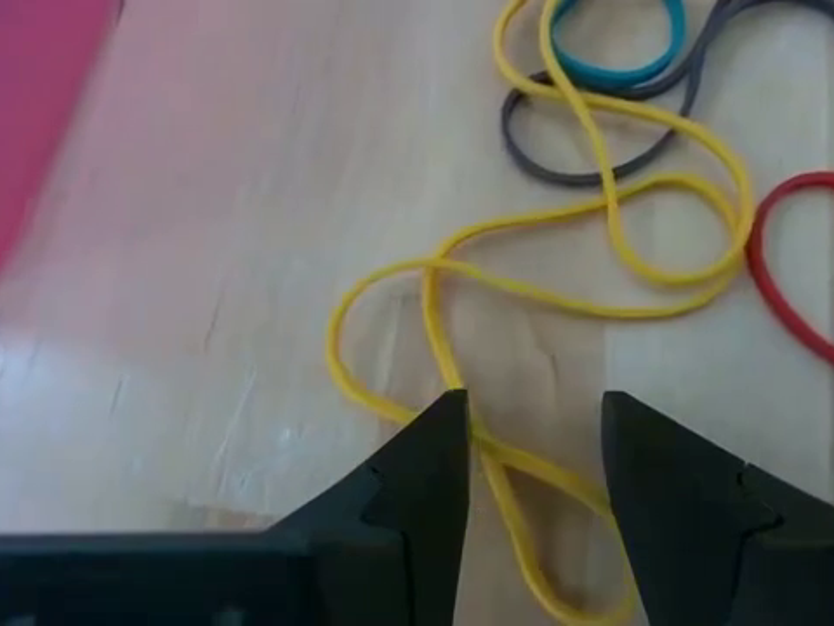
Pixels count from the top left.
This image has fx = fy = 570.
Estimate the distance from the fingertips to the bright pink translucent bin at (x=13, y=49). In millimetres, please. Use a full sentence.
The bright pink translucent bin at (x=13, y=49) lies roughly 159 mm from the fingertips.
